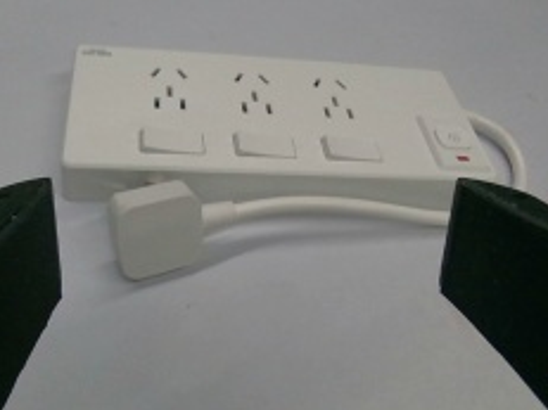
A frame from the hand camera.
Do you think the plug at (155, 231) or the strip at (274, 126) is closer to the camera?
The plug
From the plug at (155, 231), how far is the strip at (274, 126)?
About 8.6 centimetres
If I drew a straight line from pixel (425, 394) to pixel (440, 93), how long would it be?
About 16.6 centimetres
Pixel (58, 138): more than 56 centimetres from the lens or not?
No
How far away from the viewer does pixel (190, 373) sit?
About 19.4 centimetres
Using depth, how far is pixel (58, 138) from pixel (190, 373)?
About 13.7 centimetres
